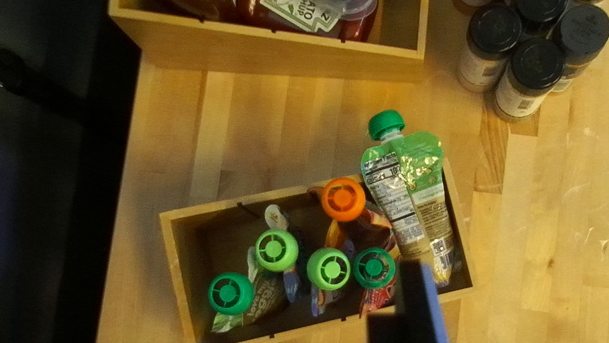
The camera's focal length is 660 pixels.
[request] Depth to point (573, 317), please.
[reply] I'd say 0.598 meters.
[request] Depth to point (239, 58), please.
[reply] I'd say 0.647 meters.
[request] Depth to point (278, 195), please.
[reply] I'd say 0.598 meters.
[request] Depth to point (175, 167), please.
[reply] I'd say 0.677 meters.
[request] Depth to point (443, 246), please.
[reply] I'd say 0.592 meters.
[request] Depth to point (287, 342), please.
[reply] I'd say 0.627 meters.
